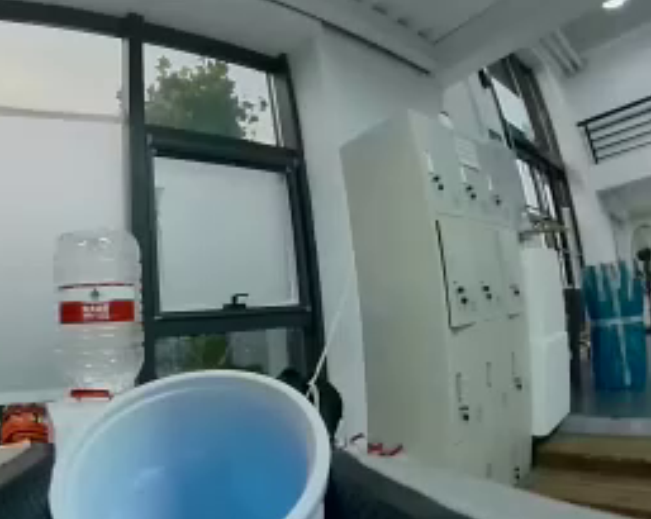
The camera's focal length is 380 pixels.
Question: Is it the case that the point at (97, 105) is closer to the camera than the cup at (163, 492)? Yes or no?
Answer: no

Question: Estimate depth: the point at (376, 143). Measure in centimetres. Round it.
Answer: approx. 167 centimetres

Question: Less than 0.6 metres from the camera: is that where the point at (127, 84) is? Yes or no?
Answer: no

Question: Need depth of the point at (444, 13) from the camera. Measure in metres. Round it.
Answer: approx. 2.34 metres

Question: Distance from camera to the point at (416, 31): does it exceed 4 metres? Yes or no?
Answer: no

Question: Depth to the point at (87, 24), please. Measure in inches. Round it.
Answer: approx. 54 inches

